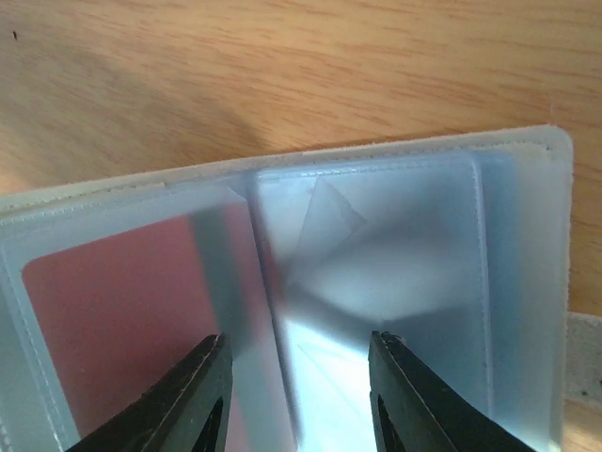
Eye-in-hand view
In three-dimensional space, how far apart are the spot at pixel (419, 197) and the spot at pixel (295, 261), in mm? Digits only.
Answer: 39
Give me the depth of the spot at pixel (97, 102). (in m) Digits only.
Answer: 0.130
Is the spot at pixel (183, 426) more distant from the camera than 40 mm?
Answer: yes
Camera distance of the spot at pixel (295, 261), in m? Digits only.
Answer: 0.104
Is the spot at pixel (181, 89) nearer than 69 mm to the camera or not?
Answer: no
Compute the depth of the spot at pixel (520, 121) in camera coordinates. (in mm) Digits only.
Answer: 75
